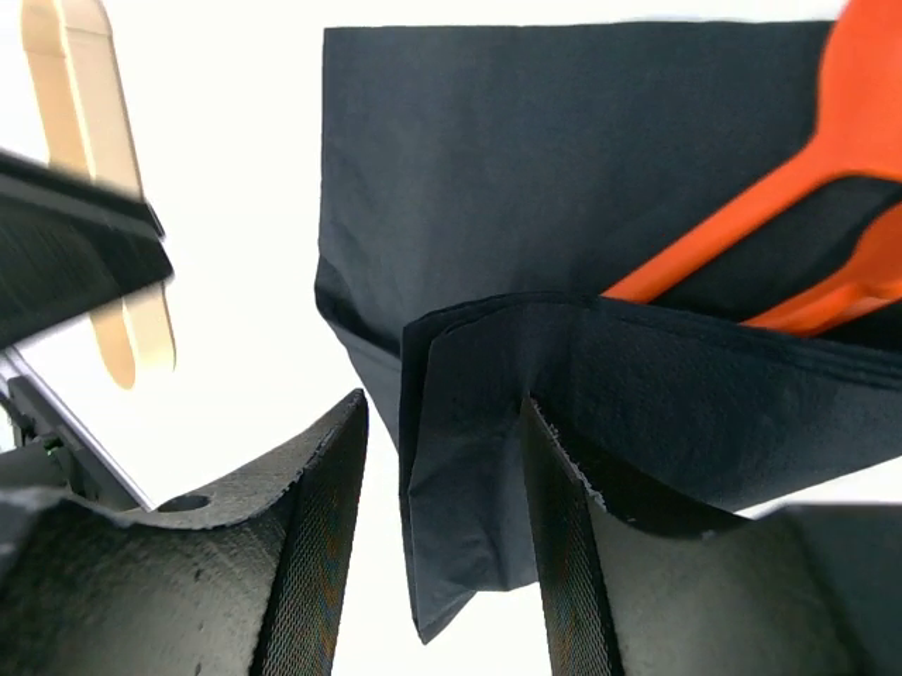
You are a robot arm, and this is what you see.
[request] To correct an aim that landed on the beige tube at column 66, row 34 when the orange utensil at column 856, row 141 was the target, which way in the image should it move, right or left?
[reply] right
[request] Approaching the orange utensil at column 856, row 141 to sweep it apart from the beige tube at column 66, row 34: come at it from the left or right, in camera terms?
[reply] left
